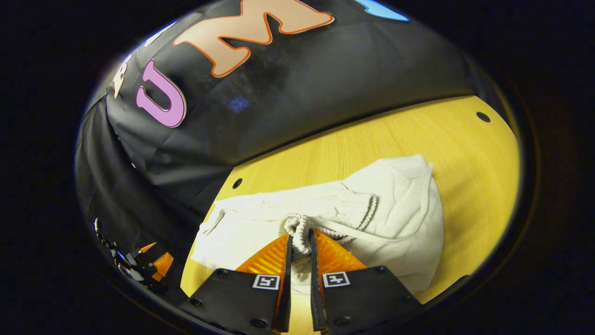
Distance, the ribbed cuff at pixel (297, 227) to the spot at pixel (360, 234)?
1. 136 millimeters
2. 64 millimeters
2
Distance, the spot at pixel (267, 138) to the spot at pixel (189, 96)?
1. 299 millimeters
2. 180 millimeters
1
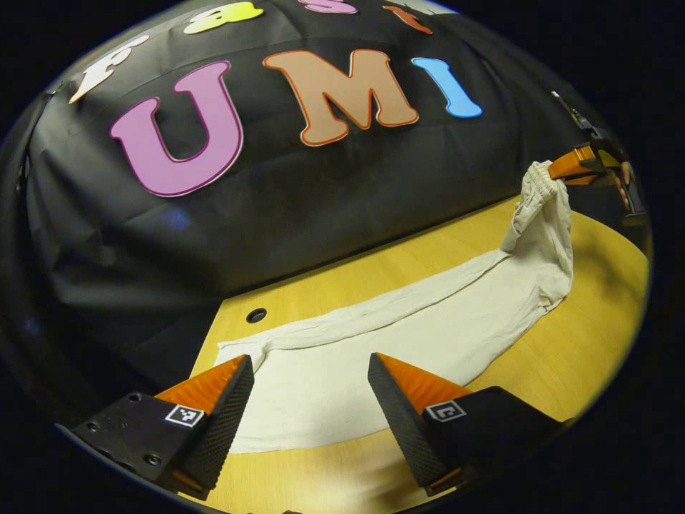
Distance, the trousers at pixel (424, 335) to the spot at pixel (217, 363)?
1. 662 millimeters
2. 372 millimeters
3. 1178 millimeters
2
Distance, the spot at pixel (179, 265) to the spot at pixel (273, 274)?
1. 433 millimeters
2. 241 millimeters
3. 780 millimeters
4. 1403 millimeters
2
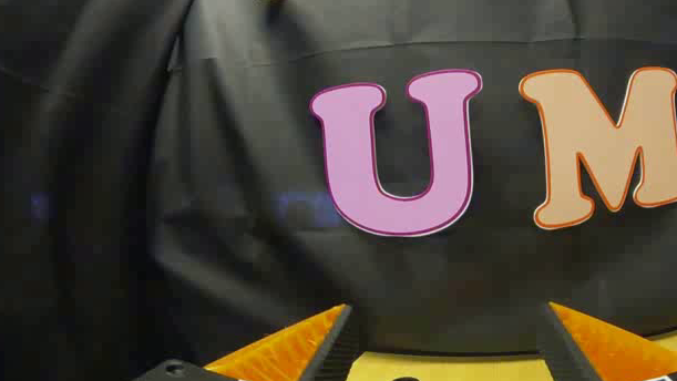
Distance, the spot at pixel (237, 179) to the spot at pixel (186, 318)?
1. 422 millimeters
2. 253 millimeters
1
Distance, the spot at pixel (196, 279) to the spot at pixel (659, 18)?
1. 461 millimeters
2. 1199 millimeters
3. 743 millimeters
2
